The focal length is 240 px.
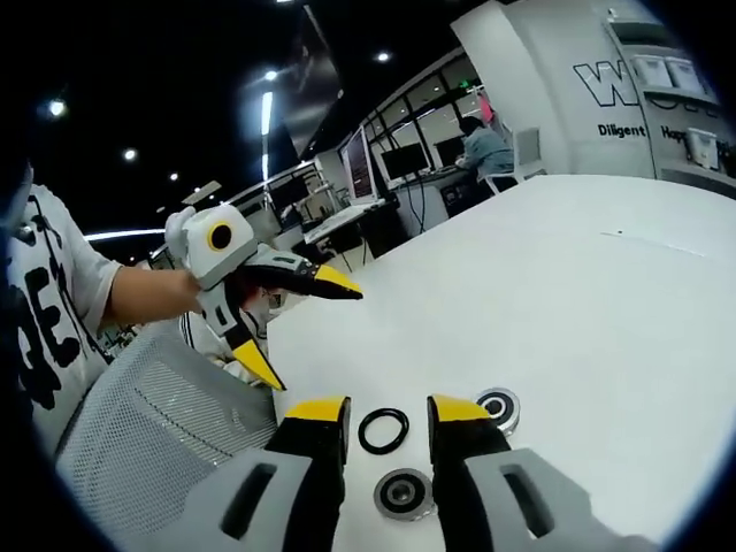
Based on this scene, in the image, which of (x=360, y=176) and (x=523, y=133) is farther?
(x=523, y=133)

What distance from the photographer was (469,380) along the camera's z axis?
0.669 ft

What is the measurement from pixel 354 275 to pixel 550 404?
1.594ft

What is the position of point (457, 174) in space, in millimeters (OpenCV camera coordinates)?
(694, -970, 1950)

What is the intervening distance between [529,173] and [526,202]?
132.5 centimetres

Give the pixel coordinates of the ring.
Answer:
[382, 431]

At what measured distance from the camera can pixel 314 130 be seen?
0.658 metres

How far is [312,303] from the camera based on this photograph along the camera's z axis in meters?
0.518

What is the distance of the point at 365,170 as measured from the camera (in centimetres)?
70.5

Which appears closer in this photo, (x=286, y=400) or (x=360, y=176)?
(x=286, y=400)

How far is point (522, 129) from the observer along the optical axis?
129.6 cm

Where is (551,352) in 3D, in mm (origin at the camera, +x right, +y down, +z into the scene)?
(163, 66, 183)

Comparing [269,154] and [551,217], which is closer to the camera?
[551,217]

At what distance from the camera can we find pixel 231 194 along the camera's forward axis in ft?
14.333

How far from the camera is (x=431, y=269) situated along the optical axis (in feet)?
1.441

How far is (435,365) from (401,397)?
49mm

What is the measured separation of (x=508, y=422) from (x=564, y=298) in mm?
178

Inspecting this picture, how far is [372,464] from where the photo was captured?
6.35 inches
